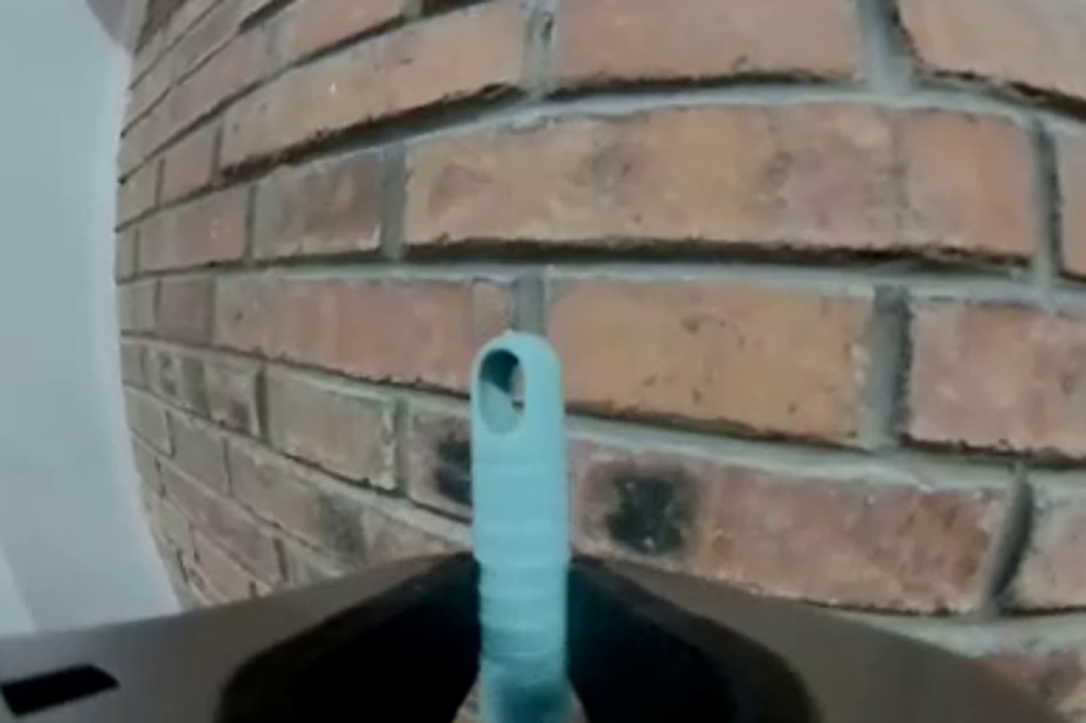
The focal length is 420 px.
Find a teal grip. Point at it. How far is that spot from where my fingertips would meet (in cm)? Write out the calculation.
Where the fingertips would meet: at (500, 539), depth ~ 10.7 cm
Teal grip: at (516, 381), depth ~ 10.6 cm
Ahead = object depth - fingertip depth = 10.6 - 10.7 = -0.1 cm
Right of the fingertips ~ 0.4 cm
Down from the fingertips ~ -4.3 cm
Distance = sqrt(ahead**2 + right**2 + down**2) = sqrt((-0.1)**2 + 0.4**2 + (-4.3)**2) = 4.3 cm
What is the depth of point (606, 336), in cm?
14.3
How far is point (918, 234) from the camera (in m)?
0.10
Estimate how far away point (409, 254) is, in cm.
17.7
